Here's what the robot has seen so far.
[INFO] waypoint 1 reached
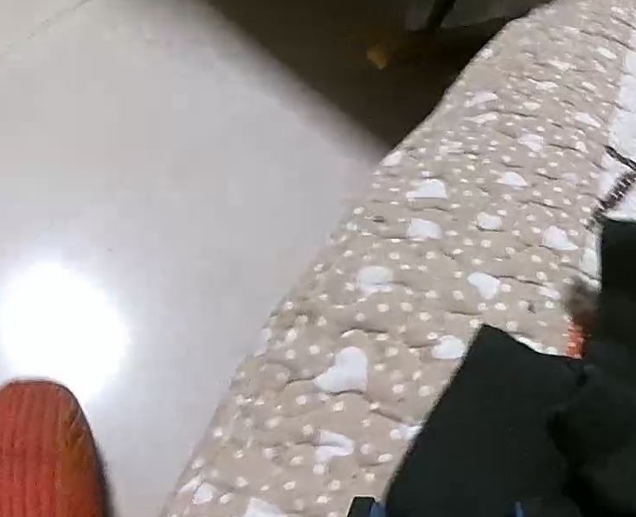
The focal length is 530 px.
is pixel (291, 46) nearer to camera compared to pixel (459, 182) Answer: no
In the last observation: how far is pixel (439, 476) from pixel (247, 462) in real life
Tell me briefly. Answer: Around 0.06 m.
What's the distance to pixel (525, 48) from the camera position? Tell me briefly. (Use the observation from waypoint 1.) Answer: Close to 0.32 m.
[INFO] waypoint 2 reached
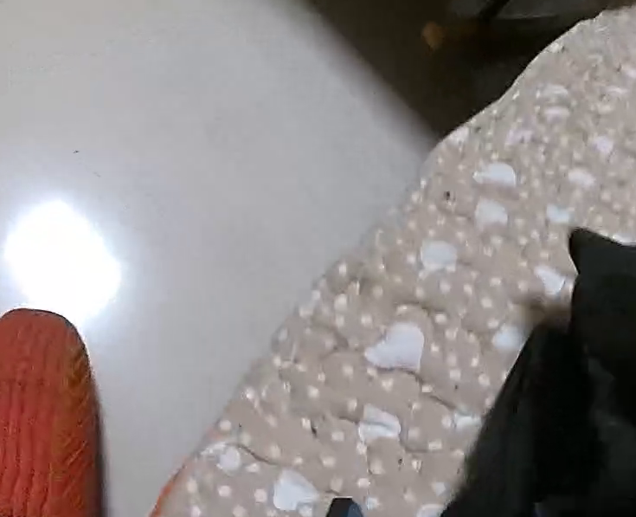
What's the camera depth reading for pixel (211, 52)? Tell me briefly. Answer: Around 0.57 m.
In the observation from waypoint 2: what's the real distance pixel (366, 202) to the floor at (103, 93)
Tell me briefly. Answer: The distance is about 0.31 m.
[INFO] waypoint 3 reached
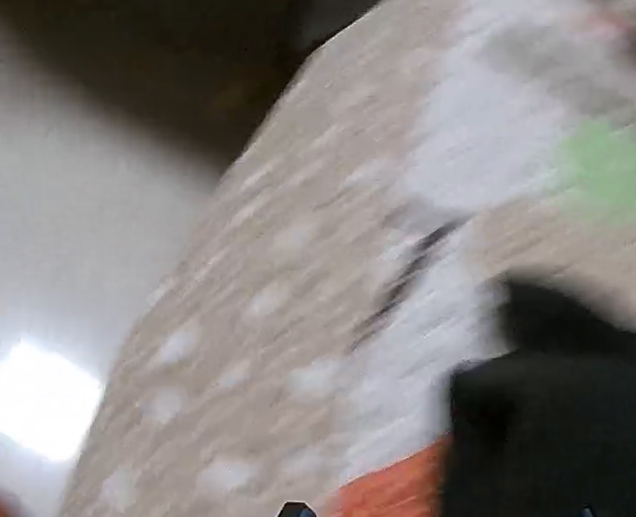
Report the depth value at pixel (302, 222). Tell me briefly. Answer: Looks like 0.20 m.
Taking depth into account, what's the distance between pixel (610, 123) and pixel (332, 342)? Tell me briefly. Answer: Roughly 0.21 m.
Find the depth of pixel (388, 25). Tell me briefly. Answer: Around 0.30 m.
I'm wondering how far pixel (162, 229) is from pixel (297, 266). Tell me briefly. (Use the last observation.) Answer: Looks like 0.42 m.
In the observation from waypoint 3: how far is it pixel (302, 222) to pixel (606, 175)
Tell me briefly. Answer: Close to 0.15 m.
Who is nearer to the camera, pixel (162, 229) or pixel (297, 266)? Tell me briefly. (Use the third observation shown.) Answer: Pixel (297, 266) is closest.
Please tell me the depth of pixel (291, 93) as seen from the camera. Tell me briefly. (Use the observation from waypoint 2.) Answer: I'd estimate 0.59 m.
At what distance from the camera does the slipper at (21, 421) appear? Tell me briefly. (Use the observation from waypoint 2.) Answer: About 0.31 m from the camera.
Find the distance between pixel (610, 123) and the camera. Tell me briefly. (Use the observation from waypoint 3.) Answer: 0.26 m.
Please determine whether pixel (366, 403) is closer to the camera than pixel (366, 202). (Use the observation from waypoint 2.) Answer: yes
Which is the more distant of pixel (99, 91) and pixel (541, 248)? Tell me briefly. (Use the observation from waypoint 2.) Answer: It would be pixel (99, 91).
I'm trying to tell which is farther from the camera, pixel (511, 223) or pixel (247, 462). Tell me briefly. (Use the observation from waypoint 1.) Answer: Pixel (511, 223) is more distant.
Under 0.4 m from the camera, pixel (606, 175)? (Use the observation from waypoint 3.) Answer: yes
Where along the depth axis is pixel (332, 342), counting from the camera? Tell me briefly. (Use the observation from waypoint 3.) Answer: The depth is 0.17 m.
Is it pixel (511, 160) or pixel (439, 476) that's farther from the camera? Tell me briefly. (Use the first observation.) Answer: Pixel (511, 160), it's more distant.
